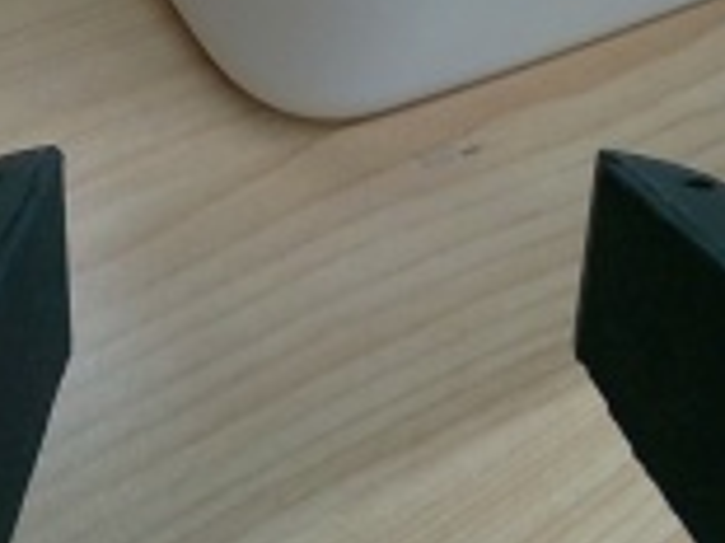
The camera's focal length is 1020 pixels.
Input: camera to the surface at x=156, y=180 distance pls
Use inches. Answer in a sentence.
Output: That's 8.9 in.
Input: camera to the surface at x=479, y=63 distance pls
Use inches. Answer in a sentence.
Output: That's 9.8 in.
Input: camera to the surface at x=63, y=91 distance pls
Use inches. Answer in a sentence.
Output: That's 9.0 in.
